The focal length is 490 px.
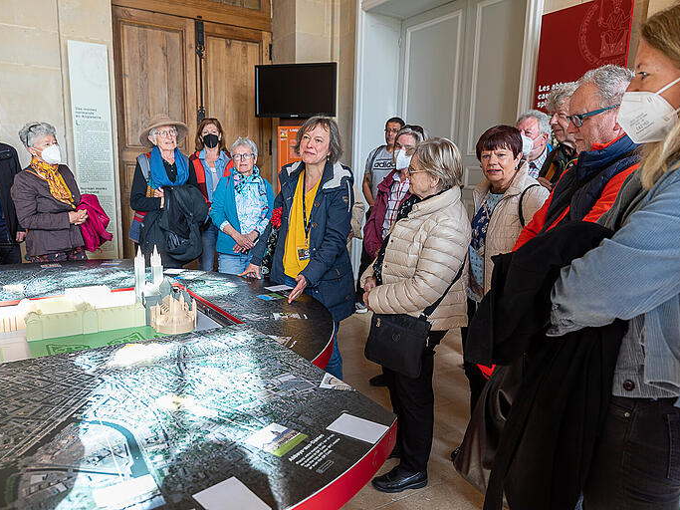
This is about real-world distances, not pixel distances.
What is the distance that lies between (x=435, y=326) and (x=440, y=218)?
15.9 inches

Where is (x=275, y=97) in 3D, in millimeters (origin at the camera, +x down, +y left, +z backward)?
(-1673, 688, -5177)

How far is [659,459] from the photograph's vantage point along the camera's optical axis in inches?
35.6

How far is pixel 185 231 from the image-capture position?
303 cm

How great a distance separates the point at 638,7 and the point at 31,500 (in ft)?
11.5

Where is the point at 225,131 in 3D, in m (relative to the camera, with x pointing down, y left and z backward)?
(-1.39, 1.30, -5.50)

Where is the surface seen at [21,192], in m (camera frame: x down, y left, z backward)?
(-0.36, 1.84, -2.78)

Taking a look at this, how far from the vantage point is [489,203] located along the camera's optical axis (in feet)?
7.29

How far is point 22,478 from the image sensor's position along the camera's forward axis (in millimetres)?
753

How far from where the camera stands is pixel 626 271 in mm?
850

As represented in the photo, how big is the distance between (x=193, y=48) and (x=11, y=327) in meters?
4.43

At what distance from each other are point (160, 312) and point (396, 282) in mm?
862

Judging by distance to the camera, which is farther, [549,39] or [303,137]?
[549,39]

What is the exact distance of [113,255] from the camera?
491 centimetres

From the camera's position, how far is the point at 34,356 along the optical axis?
1352mm

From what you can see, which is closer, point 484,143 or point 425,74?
point 484,143

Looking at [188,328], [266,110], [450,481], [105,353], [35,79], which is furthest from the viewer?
[266,110]

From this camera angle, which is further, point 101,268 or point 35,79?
point 35,79

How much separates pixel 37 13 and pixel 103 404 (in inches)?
180

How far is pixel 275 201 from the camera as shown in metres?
2.49

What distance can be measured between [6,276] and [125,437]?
175 cm

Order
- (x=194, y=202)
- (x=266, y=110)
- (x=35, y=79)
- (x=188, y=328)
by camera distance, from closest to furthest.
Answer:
(x=188, y=328)
(x=194, y=202)
(x=35, y=79)
(x=266, y=110)

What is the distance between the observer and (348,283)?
2343 mm
